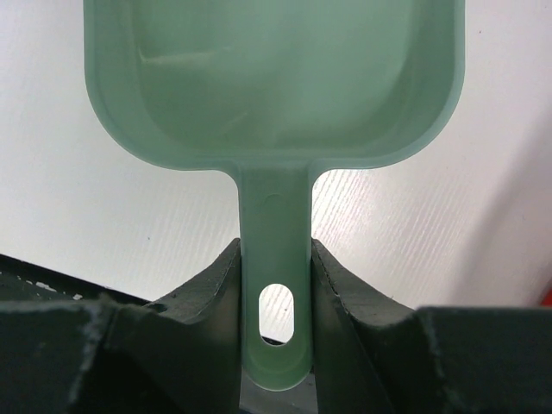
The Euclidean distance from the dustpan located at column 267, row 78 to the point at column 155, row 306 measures 4 in.
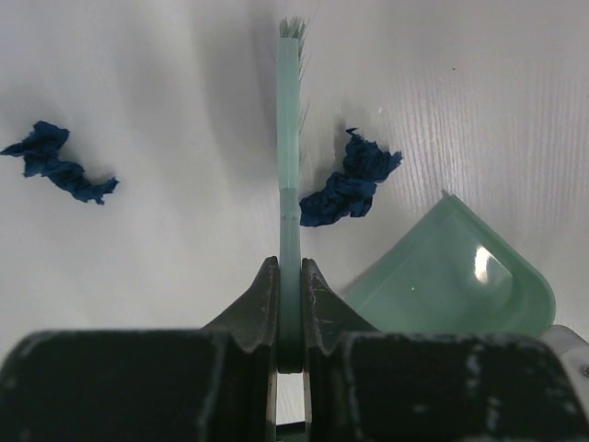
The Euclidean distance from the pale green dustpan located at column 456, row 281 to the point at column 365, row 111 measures 7 in.
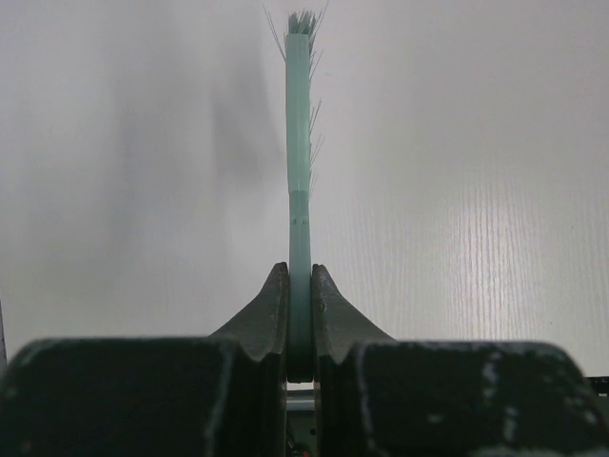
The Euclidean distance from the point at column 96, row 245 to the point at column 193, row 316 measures 5 in.
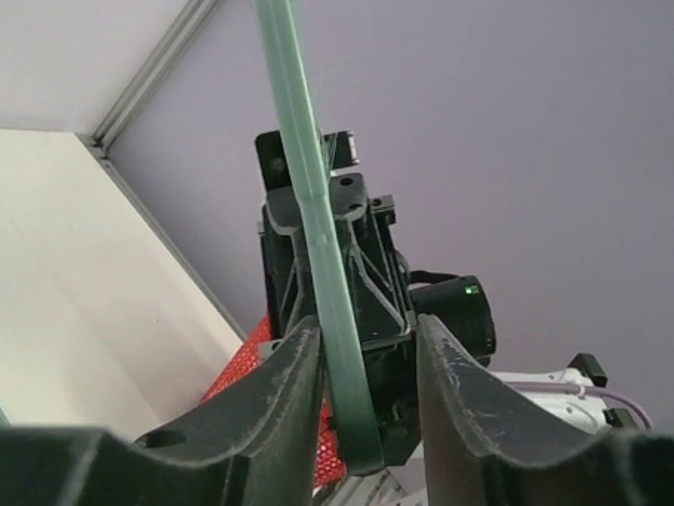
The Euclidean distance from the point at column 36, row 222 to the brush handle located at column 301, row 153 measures 30 in.
